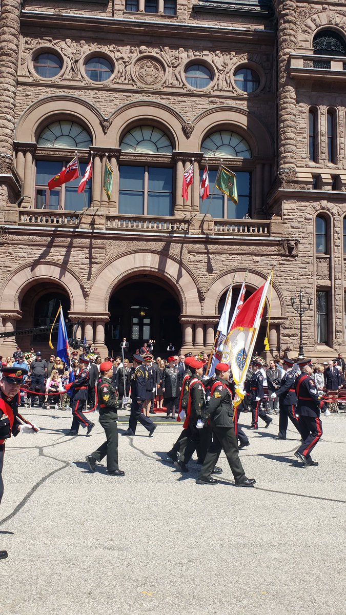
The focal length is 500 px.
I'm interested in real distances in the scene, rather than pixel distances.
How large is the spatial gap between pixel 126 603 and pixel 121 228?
2109cm

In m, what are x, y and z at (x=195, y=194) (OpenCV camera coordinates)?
(1.23, -6.31, 27.97)

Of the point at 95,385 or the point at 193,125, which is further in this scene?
the point at 193,125

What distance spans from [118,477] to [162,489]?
100 centimetres

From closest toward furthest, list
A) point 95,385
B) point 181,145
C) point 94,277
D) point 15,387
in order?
point 15,387, point 95,385, point 94,277, point 181,145

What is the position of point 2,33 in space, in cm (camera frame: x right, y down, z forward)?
(-907, -1458, 2661)

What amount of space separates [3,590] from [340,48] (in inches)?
1236

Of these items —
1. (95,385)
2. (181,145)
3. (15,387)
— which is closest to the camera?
(15,387)

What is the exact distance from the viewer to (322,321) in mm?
25547

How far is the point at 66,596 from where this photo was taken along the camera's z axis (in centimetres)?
426

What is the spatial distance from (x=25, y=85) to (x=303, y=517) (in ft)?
91.5

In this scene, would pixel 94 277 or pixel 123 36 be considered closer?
pixel 94 277

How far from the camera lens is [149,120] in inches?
1107

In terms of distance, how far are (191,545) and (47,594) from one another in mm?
1725

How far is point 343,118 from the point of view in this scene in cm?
2711

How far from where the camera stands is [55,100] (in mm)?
27766

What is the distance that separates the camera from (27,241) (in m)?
23.6

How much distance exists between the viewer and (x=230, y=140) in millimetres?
29203

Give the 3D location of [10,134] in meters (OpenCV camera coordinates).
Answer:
(-8.50, -9.05, 26.19)

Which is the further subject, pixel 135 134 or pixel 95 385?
pixel 135 134

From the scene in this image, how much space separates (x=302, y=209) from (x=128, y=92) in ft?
38.9

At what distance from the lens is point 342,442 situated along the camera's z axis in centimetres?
1227

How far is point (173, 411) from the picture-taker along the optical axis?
649 inches
